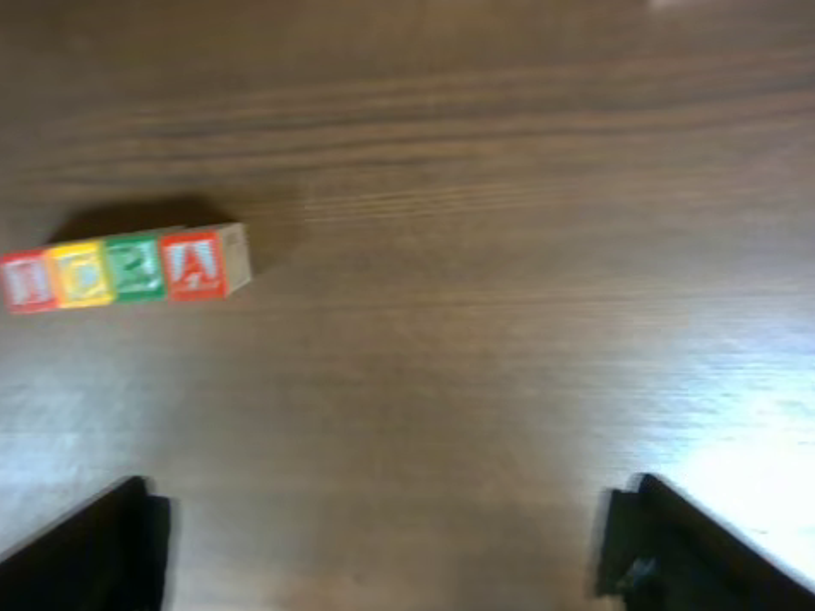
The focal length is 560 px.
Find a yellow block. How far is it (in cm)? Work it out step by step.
Location: (83, 290)
Endpoints: (73, 244), (87, 304)
Size in the image = √((87 - 73)² + (304 - 244)²) = 62 px
True size ≈ 2.9 cm
Depth = focal length × true size / size in the image = 560 × 2.9 / 62 = 26.2 cm
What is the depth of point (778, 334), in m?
0.236
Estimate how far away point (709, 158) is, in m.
0.223
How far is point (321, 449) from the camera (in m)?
0.297
